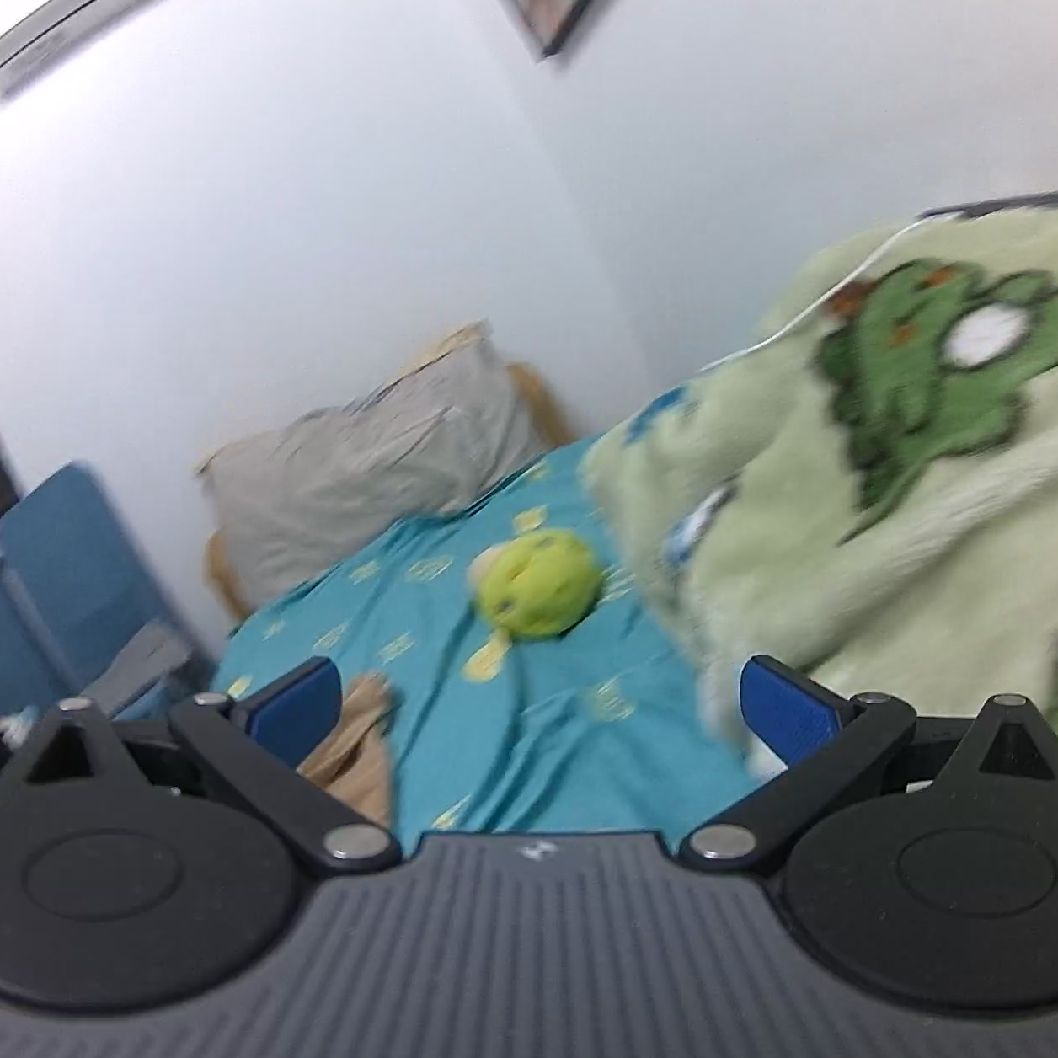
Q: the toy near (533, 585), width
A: ~13.9 cm
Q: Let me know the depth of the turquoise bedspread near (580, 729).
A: ~48.7 cm
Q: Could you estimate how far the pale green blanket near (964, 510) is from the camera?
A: ~17.8 cm
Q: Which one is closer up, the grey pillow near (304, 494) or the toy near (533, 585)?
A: The toy
